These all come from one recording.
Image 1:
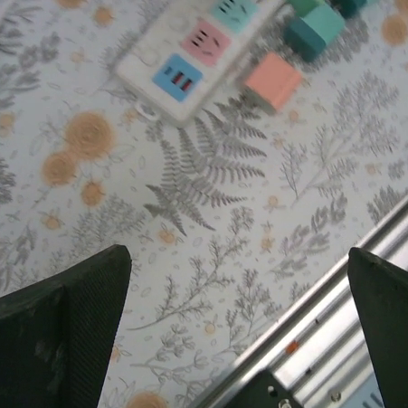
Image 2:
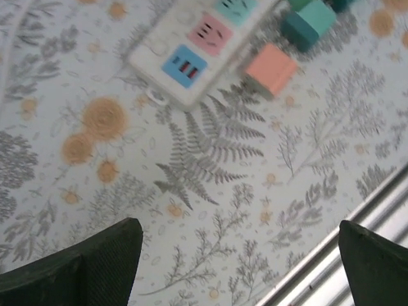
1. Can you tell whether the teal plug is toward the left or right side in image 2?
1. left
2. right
2
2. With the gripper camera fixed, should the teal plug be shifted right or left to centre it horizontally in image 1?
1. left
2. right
1
